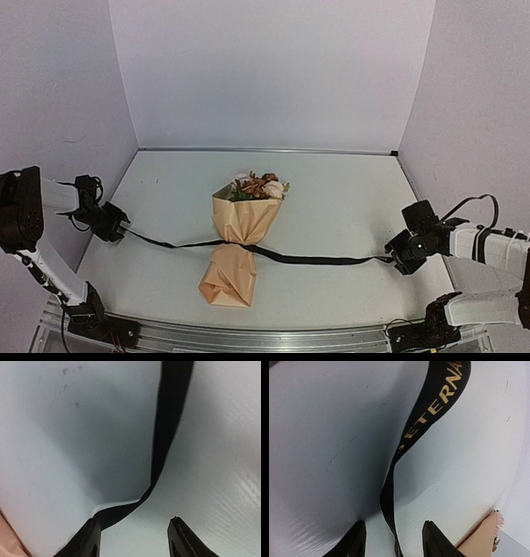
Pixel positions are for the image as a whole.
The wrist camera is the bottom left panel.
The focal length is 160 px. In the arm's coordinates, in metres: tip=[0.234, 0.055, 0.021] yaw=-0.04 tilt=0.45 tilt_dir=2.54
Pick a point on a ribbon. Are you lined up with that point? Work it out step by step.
Ribbon: at (172, 400)
Spot straight below the gripper: (150, 503)
Gap right in the picture ≈ 0.013 m
Gap up in the picture ≈ 0.075 m
Picture right, in the arm's axes = (cos(yaw), sin(yaw)) = (cos(-0.04), sin(-0.04)) = (0.999, -0.040)
Picture up, in the arm's axes = (-sin(yaw), cos(yaw)) = (0.040, 0.999)
Move = gap right × picture right + gap up × picture up = 0.013 × (0.999, -0.040) + 0.075 × (0.040, 0.999) = (0.016, 0.074) m
Goal = tip + move = (0.234, 0.055) + (0.016, 0.074) = (0.250, 0.129) m
Length of the move = √(0.016² + 0.074²) = 0.076 m
Lined up (within 0.02 m)? 0.076 ≥ 0.02, so no
